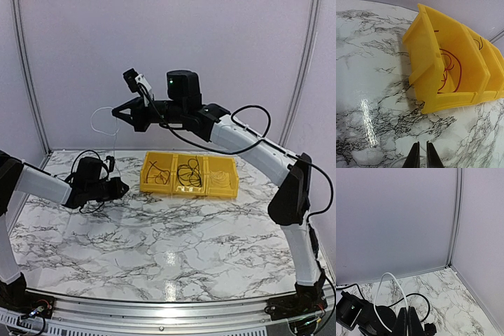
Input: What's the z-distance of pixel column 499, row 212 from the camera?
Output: roughly 0.372 metres
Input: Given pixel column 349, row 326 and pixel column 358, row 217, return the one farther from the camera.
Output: pixel column 358, row 217
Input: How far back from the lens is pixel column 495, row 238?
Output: roughly 0.419 metres
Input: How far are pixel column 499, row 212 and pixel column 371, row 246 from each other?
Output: roughly 0.583 metres
